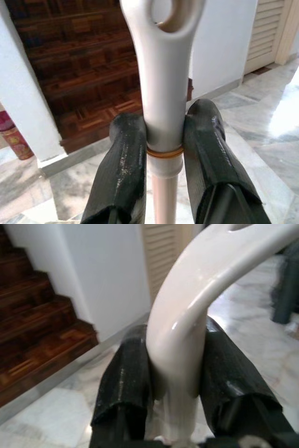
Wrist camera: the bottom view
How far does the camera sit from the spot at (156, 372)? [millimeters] Maybe 67 millimeters.
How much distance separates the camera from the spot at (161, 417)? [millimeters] Depth: 81 millimeters.
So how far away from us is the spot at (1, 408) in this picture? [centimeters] The spot at (1, 408) sits about 96.0 centimeters away.
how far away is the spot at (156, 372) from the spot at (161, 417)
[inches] I'd say 1.1 inches.
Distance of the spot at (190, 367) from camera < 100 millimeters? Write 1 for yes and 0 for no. 1
